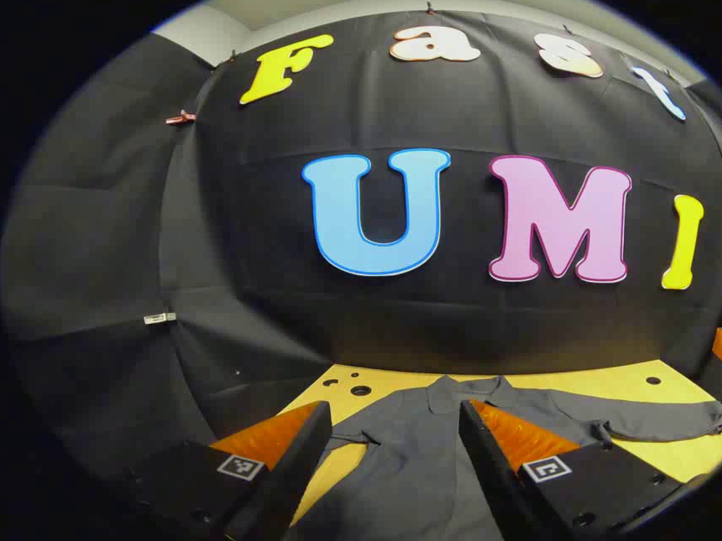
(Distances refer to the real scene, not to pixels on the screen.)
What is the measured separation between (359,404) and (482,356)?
340 mm

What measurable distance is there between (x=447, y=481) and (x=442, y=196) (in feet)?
1.983

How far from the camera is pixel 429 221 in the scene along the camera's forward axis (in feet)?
1.781

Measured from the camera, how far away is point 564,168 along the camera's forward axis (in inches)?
15.33

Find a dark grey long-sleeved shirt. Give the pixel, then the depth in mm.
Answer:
[406, 473], 312 mm

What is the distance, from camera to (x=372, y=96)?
501 millimetres

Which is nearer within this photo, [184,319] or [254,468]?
[254,468]

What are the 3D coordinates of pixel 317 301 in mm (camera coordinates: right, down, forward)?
(-116, 92, 705)

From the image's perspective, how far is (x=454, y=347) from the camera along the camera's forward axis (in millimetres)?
621

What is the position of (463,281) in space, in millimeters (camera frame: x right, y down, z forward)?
(224, 26, 560)

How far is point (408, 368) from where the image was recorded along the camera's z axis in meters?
0.692

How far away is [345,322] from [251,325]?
310mm

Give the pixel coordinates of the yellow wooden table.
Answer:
[667,380]

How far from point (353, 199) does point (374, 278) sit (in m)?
0.215

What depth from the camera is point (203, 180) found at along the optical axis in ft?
2.345

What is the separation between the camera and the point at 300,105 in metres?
0.562

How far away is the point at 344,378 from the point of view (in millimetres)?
710

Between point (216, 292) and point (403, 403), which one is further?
point (216, 292)

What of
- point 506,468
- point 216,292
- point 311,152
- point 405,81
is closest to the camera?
point 506,468
